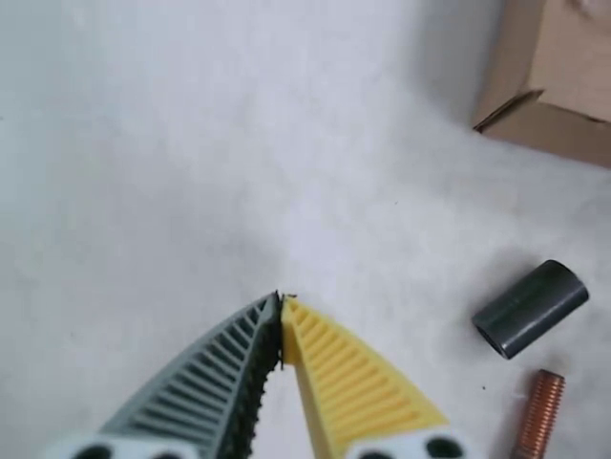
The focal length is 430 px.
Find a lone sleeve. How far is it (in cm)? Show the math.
Location: (529, 308)
Edges: (486, 341), (574, 274)
Apparent size = √((574 - 486)² + (341 - 274)²) = 111 px
Physical size ≈ 3.5 cm
Distance = focal length × physical size / apparent size = 430 × 3.5 / 111 = 13.6 cm
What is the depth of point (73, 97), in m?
0.164
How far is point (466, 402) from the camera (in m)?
0.155
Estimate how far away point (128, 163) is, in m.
0.162
